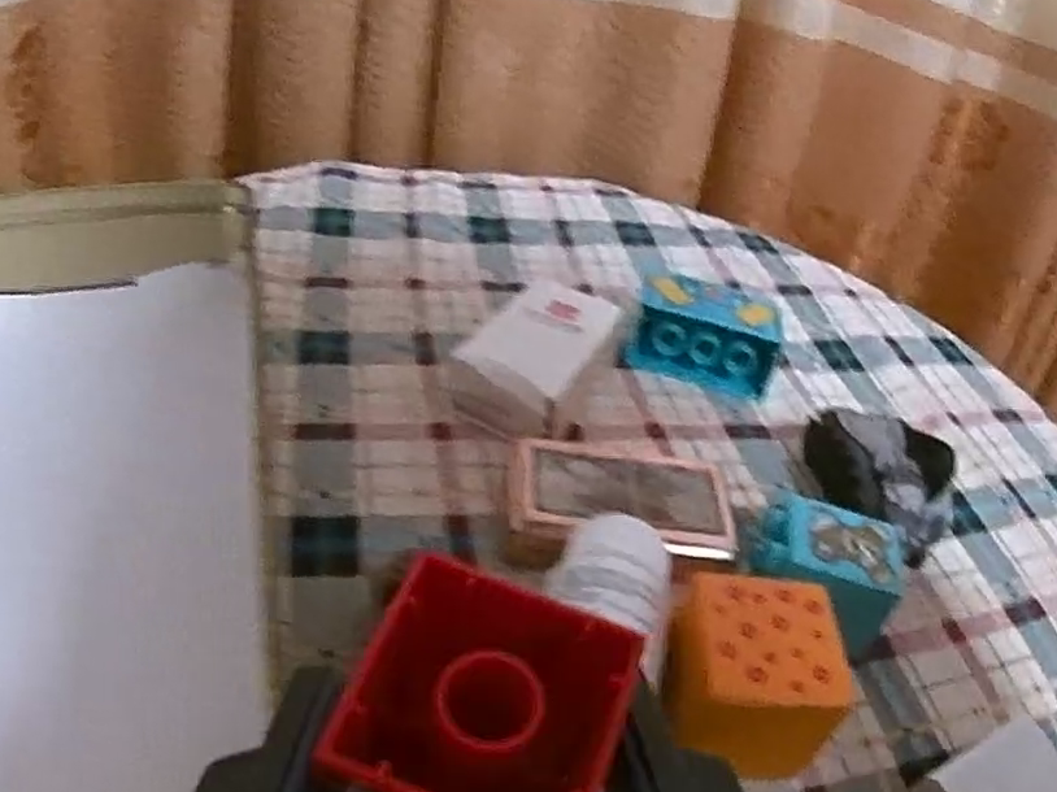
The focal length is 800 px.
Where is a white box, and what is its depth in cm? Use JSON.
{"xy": [521, 371], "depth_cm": 27.2}
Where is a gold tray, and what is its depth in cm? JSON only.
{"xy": [66, 236], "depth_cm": 29.0}
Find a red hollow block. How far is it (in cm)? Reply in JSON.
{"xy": [470, 740], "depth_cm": 8.5}
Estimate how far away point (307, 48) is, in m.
0.44
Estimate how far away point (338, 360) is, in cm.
30.9
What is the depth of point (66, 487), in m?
0.22
